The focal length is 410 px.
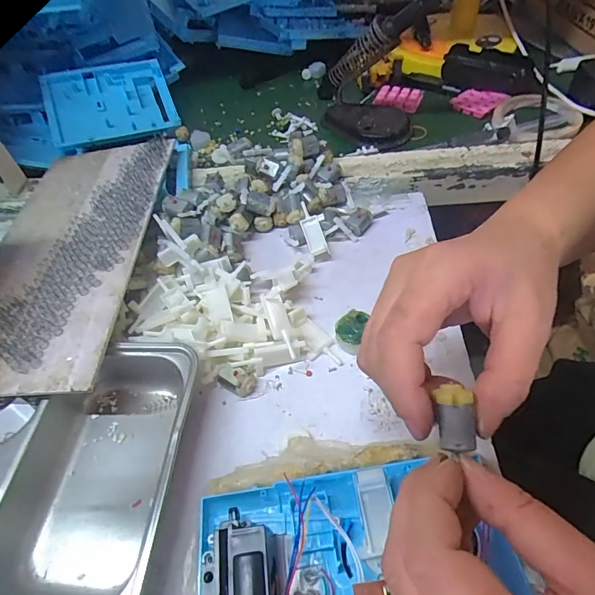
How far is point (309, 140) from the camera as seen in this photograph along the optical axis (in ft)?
1.43

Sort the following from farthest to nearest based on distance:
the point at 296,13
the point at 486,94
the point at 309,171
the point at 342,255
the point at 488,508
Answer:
the point at 296,13 → the point at 486,94 → the point at 309,171 → the point at 342,255 → the point at 488,508

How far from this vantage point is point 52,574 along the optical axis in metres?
0.26

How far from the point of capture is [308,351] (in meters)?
0.34

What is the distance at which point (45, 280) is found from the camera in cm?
34.1

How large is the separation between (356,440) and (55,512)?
209 millimetres

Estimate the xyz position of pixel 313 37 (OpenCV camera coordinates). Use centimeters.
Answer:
(2.4, -38.7, 61.5)

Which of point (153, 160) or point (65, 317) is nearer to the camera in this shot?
point (65, 317)

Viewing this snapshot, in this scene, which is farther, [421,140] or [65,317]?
[421,140]

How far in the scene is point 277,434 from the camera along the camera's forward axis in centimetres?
30.1

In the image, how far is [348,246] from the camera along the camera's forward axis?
16.04 inches

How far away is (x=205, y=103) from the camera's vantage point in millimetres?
594

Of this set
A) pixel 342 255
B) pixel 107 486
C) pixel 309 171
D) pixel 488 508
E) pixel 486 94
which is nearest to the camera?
pixel 488 508

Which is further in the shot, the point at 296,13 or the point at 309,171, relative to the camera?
the point at 296,13

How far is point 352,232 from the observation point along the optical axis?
0.41 meters

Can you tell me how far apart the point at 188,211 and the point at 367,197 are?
186 millimetres

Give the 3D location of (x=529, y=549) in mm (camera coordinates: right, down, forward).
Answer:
(82, 89, 146)

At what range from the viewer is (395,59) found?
21.74 inches

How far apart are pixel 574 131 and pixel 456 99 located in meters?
0.14

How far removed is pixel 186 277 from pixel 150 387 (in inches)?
3.91

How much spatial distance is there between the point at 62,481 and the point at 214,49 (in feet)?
2.13

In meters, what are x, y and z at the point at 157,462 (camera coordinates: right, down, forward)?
(-0.099, 0.118, 0.294)

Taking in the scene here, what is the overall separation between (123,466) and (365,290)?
0.779ft
